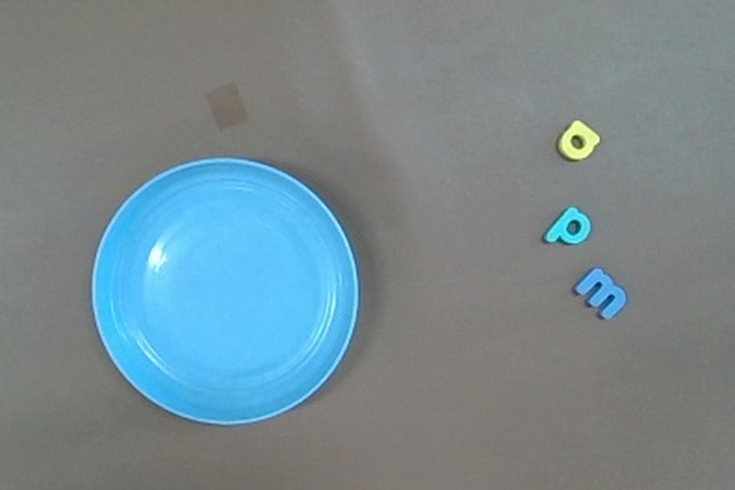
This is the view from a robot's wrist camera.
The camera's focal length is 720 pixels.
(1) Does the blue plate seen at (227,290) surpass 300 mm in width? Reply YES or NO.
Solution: NO.
